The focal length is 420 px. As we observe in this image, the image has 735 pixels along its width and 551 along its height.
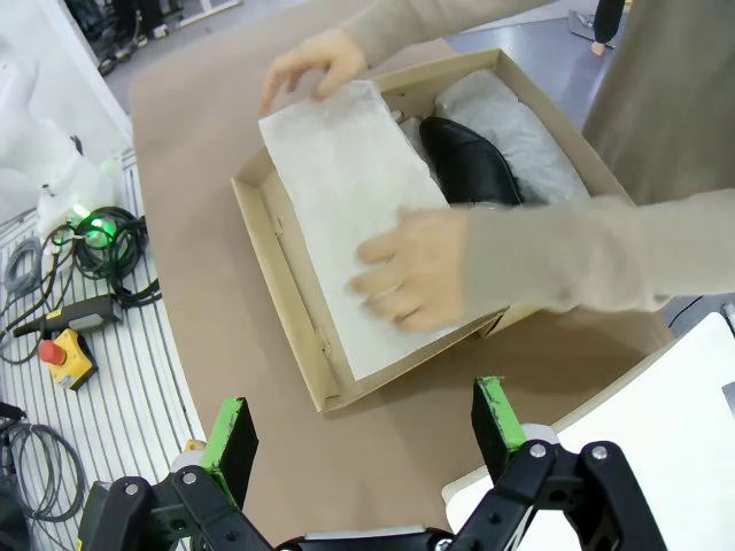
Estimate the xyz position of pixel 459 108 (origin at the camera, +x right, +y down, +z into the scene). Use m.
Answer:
(0.122, -0.233, 0.510)

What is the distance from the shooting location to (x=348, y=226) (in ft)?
1.51

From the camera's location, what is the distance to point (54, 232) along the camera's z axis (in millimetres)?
645

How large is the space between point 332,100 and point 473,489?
0.45 m

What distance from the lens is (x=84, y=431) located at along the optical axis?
22.49 inches

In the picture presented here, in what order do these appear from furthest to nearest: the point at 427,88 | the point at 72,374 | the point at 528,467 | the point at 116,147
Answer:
1. the point at 116,147
2. the point at 72,374
3. the point at 427,88
4. the point at 528,467

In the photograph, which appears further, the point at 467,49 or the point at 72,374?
the point at 467,49

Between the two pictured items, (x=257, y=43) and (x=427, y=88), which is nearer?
(x=427, y=88)

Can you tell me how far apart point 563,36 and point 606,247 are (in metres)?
2.60

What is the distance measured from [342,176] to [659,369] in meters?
0.40

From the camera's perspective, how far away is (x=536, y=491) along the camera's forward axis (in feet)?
0.27

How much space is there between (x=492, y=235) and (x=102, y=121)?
193.2 centimetres

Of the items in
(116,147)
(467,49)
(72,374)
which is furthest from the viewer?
(467,49)

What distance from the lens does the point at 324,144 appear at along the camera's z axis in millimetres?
483

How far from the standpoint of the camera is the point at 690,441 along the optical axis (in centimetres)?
32.8

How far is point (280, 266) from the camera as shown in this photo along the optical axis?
0.51 meters

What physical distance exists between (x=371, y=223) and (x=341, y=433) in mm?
235

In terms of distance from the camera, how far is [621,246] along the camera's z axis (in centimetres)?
27.4

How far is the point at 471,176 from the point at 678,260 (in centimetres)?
26.0

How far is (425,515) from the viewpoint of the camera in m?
0.40

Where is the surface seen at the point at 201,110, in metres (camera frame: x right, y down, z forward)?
(-0.293, -0.305, 0.651)

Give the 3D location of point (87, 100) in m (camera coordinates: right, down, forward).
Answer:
(-1.223, -0.802, 1.400)

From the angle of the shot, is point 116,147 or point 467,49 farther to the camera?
point 467,49
